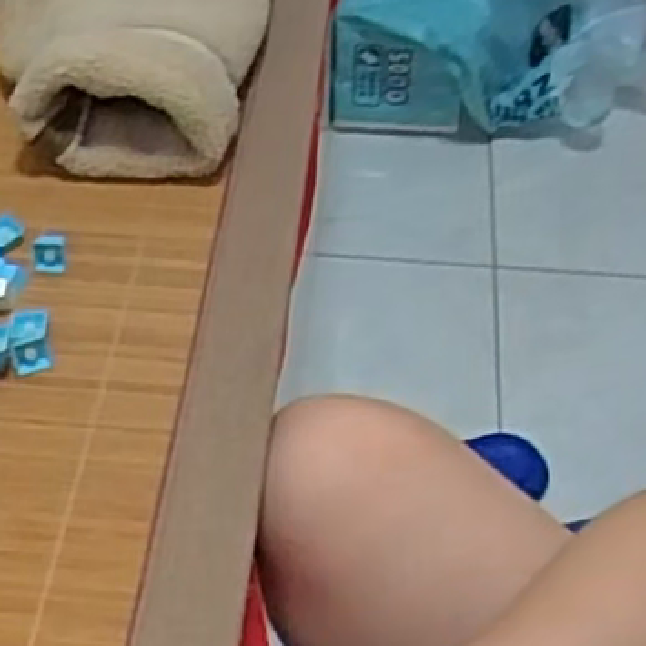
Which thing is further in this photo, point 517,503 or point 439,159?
point 439,159

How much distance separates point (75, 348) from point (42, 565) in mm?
124

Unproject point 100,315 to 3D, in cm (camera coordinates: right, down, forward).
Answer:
(-11.9, -0.4, 58.7)

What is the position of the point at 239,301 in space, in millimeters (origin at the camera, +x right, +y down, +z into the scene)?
(-45, -12, 594)

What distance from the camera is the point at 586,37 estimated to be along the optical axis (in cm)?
153.7

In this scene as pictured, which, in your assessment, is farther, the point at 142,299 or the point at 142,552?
the point at 142,299

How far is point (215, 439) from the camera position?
1.761 ft

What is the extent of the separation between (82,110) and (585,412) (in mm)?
716

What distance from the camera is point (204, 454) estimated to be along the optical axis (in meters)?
0.530

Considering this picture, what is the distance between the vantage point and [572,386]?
1194 millimetres

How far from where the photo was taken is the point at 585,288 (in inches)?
50.35

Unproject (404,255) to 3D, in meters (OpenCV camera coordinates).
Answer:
(0.095, -0.078, 1.283)

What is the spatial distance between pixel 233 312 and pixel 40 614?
0.617 ft

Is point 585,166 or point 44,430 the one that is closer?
point 44,430

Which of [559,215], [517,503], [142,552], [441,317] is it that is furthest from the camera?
[559,215]

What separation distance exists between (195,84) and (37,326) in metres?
0.164

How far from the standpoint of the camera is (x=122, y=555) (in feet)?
1.624

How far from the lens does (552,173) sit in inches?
55.72

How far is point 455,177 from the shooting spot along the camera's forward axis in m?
1.419

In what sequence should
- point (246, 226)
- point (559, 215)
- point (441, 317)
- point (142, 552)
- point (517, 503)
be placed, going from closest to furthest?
point (142, 552) < point (517, 503) < point (246, 226) < point (441, 317) < point (559, 215)

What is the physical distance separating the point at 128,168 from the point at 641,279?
2.636ft

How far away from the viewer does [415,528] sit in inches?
21.18

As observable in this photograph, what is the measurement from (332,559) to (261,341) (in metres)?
0.120
